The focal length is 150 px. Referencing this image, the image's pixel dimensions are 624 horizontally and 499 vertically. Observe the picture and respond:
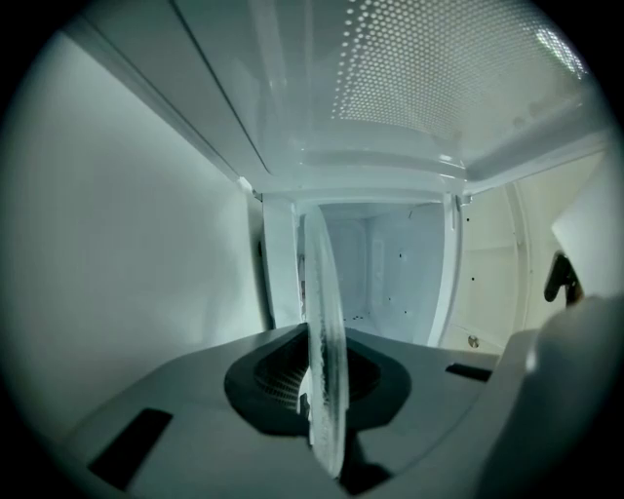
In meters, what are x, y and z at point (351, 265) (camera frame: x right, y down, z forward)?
(0.099, 0.038, 0.370)

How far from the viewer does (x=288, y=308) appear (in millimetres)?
141

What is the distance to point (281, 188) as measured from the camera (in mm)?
106

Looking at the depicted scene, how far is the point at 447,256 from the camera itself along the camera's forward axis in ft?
0.44

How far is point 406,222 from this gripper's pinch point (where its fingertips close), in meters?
0.19

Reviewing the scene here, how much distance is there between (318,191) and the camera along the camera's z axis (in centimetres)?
11.3

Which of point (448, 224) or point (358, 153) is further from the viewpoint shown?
point (448, 224)

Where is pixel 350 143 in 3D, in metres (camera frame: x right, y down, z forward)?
(0.020, -0.057, 0.066)

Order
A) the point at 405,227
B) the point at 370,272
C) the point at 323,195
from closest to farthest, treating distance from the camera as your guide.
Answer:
1. the point at 323,195
2. the point at 405,227
3. the point at 370,272

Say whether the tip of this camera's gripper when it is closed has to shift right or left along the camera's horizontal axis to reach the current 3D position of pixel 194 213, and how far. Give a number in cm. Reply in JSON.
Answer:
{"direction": "left", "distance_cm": 8.1}

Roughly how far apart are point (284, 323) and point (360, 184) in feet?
0.49

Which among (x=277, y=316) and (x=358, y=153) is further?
(x=277, y=316)

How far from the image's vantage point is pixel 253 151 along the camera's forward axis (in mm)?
65

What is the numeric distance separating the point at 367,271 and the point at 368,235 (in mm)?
94

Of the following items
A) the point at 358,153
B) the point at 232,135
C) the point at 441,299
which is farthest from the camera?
the point at 441,299

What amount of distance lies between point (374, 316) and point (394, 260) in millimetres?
165

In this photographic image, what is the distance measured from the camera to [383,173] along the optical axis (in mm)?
92

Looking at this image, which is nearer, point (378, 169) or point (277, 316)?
point (378, 169)

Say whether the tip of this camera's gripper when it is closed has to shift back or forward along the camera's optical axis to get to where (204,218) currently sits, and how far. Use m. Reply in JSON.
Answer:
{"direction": "back", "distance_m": 0.026}

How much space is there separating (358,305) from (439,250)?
0.934 feet

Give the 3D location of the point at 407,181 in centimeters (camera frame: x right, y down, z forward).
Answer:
(7.5, -5.5, 9.9)

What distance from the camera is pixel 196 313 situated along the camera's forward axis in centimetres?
7.1

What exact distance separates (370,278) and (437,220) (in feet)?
0.81

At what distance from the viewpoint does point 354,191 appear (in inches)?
4.51

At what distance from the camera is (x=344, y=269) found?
0.37m

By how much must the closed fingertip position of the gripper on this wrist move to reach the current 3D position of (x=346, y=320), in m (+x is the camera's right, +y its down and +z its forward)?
(0.081, 0.130, 0.253)

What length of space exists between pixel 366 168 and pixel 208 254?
12.1cm
